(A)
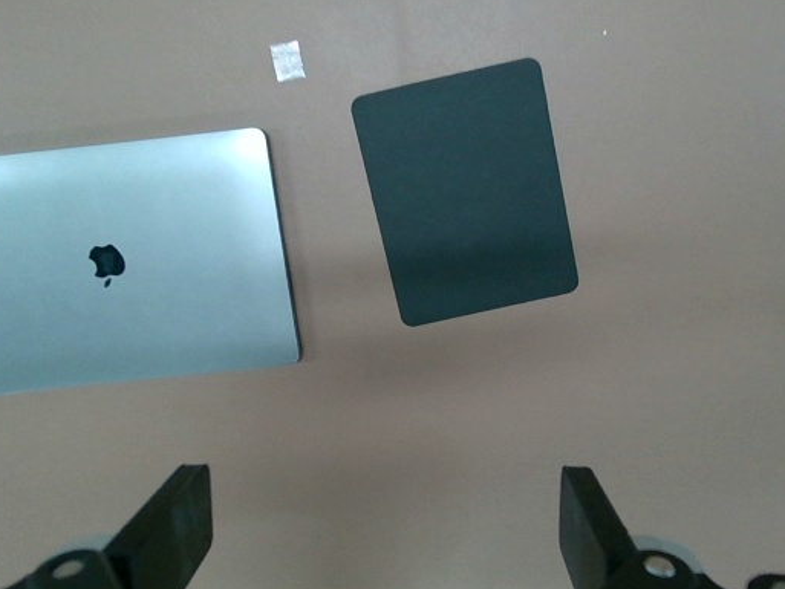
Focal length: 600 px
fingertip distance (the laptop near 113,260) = 43.9 cm
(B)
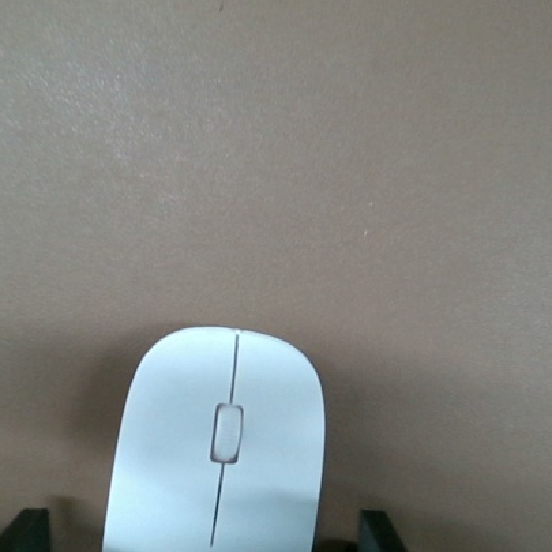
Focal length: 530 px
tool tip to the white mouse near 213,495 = 2.2 cm
